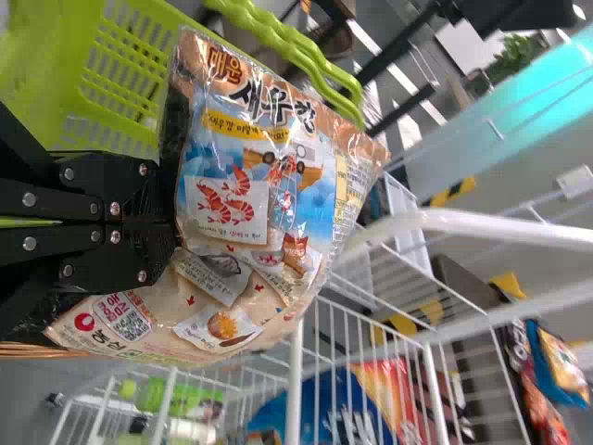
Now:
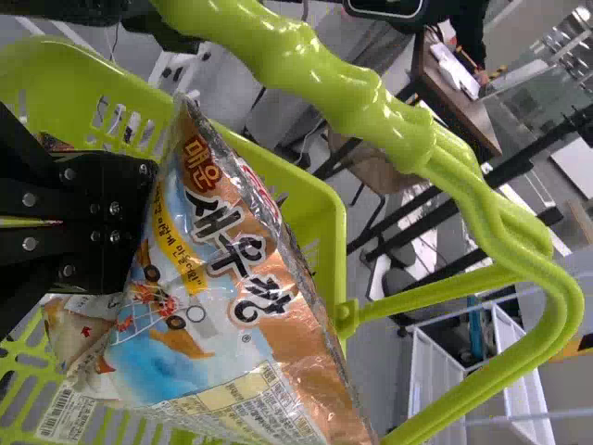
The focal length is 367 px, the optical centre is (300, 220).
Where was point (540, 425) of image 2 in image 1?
[420, 253]
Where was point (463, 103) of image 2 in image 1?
out of view
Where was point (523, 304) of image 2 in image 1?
[410, 170]
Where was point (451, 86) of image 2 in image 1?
out of view
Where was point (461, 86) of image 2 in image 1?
out of view
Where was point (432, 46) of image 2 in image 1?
out of view
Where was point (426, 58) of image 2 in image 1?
out of view
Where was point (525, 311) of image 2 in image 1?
[411, 176]
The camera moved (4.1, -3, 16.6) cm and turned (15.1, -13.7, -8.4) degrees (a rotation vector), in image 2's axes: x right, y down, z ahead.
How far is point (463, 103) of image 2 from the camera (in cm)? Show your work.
Match in image 1: out of view, so can't triangulate
Depth by eye ≈ 113.5 cm
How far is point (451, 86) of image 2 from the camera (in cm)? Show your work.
Match in image 1: out of view, so can't triangulate
Depth by eye ≈ 114.0 cm
